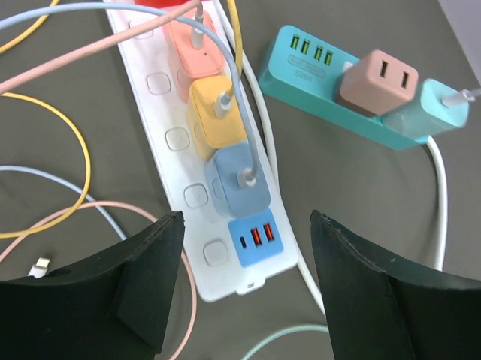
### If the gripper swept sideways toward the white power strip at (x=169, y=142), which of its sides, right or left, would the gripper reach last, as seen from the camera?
Left

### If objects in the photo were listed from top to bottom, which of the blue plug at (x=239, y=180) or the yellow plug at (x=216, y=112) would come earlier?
The yellow plug

